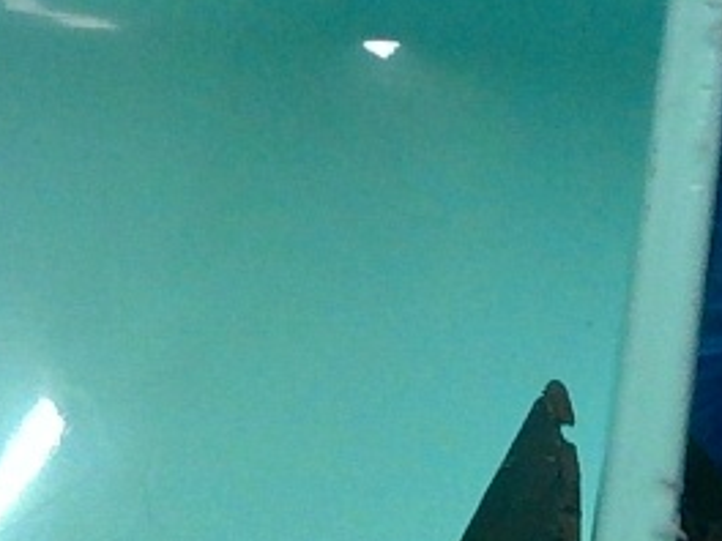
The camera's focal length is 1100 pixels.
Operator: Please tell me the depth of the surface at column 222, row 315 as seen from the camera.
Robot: 0.173 metres
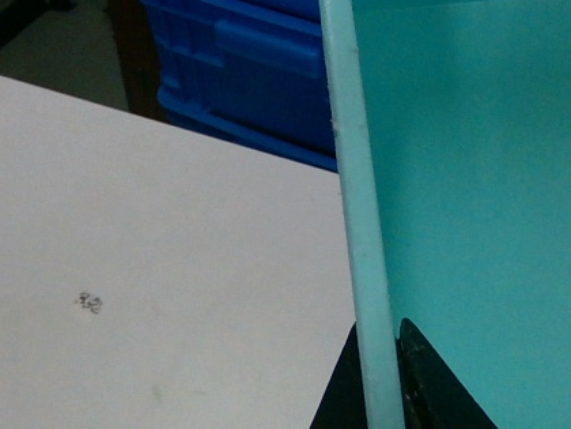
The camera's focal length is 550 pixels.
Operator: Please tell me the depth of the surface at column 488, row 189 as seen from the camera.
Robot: 0.161 metres
